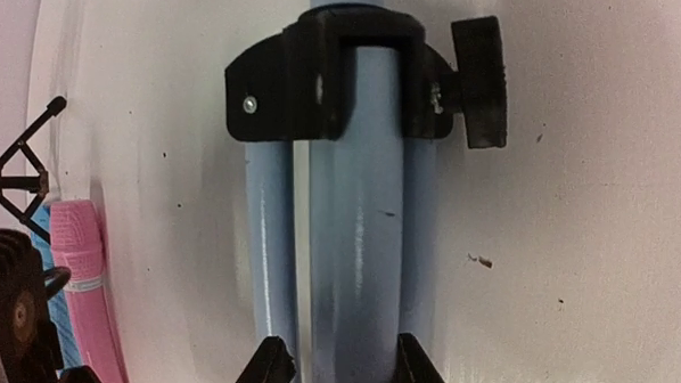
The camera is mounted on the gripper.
- Along the approach direction, how far is the pink microphone past the fingertips?
- Approx. 132mm.
- Sideways move to line up with the pink microphone, please.
- Left by 199mm.
